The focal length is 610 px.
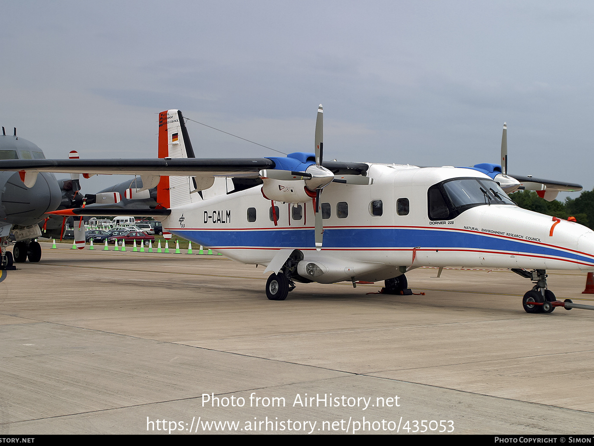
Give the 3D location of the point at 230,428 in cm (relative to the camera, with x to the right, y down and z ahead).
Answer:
(-50, 152, 449)

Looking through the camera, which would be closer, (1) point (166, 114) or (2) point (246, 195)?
(2) point (246, 195)

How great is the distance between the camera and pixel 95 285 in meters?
17.9

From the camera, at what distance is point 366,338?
8713 millimetres

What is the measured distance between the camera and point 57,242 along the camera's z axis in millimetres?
57593

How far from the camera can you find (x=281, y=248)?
603 inches

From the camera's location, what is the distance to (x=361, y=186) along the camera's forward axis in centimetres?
1406

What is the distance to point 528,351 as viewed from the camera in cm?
766

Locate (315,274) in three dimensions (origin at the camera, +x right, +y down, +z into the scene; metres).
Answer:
(0.43, 1.21, 14.25)

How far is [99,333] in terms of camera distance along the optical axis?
9.02m

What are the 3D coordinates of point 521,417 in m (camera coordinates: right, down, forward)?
(1.76, 1.53, 4.74)

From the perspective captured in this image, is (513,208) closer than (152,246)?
Yes

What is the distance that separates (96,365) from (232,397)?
215 cm

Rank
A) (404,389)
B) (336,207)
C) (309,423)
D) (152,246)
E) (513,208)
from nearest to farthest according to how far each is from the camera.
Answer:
(309,423), (404,389), (513,208), (336,207), (152,246)

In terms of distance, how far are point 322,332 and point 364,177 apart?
17.6 ft

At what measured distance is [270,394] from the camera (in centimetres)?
546

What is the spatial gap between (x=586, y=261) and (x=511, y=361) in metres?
4.39

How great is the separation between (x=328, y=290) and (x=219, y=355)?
394 inches

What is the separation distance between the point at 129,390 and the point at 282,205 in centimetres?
1012

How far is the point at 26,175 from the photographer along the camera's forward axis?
13658 mm

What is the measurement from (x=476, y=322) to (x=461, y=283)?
8951 mm

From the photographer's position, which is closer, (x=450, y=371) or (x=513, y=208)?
(x=450, y=371)

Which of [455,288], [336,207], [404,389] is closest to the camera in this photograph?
[404,389]
